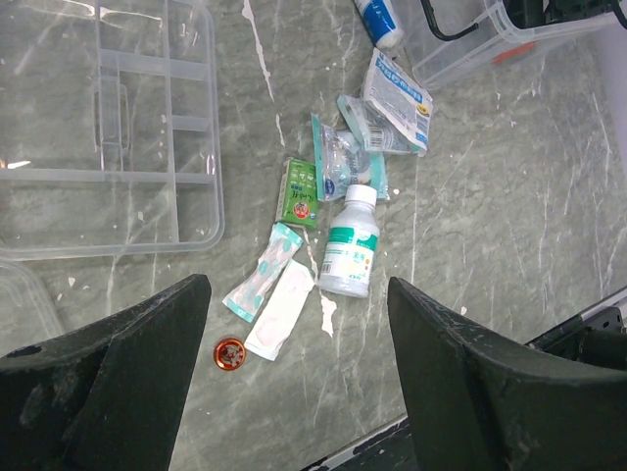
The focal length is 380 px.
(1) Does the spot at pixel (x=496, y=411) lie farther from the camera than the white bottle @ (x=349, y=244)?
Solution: no
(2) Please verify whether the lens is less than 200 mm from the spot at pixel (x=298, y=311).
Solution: no
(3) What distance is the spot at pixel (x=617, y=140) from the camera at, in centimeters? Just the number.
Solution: 62.9
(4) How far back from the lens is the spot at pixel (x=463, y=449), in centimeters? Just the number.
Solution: 7.6
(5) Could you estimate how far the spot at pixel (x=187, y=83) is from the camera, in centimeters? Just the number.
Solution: 32.5
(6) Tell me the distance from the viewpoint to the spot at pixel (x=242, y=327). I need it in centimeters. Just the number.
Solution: 32.7
